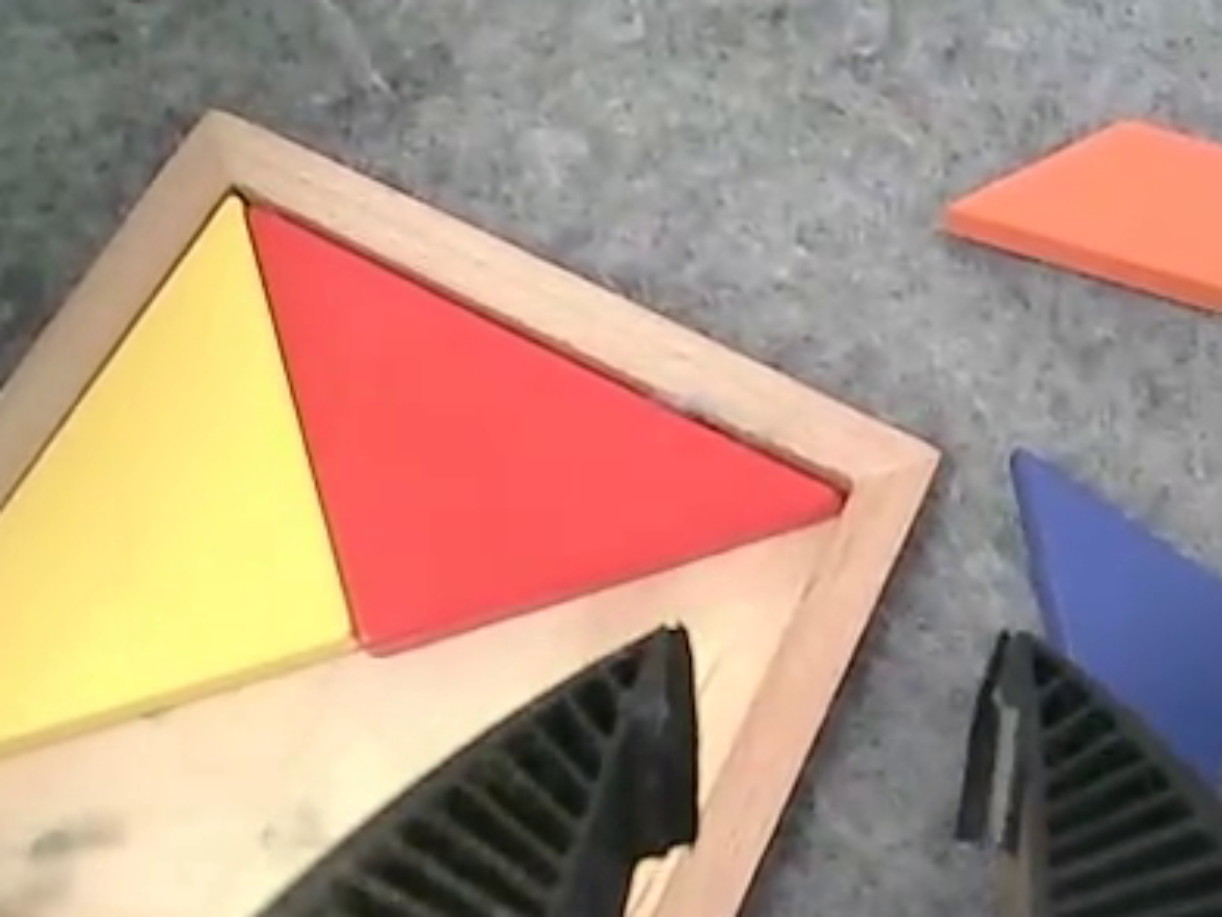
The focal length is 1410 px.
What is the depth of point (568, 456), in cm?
20.2
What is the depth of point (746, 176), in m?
0.230
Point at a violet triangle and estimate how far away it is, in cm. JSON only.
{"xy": [1148, 619], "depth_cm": 20.2}
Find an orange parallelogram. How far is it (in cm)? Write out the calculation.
Location: (1173, 210)
Edges: (1150, 295), (1196, 139)
Size in the image = sqrt((1196 - 1150)^2 + (295 - 139)^2) = 163 px
Actual size: about 2.8 cm
Distance = focal length * actual size / size in the image = 1410 * 2.8 / 163 = 24.2 cm
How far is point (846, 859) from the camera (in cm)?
19.8
